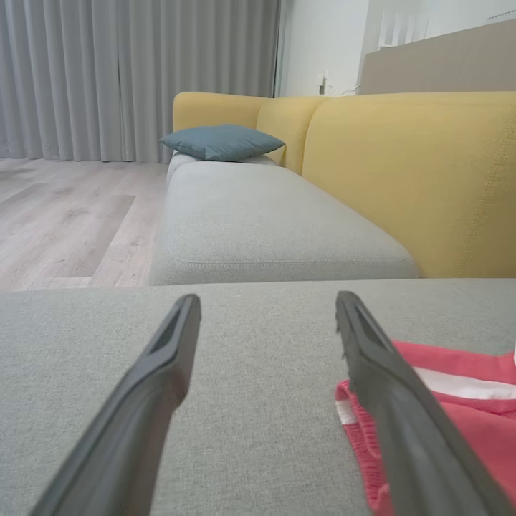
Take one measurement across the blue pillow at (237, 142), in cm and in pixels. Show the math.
Physical size ~ 64.0 cm
Edges: (160, 140), (283, 144)
Size in the image = sqrt((283 - 160)**2 + (144 - 140)**2) = 123 px
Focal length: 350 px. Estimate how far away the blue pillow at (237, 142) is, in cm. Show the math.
Depth = focal length * physical size / size in the image = 350 * 64.0 / 123 = 182.1 cm
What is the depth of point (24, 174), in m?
2.650
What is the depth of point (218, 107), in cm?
268.4
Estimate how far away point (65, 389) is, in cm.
28.8
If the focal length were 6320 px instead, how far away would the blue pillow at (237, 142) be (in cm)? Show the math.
Depth = focal length * physical size / size in the image = 6320 * 64.0 / 123 = 3288.5 cm
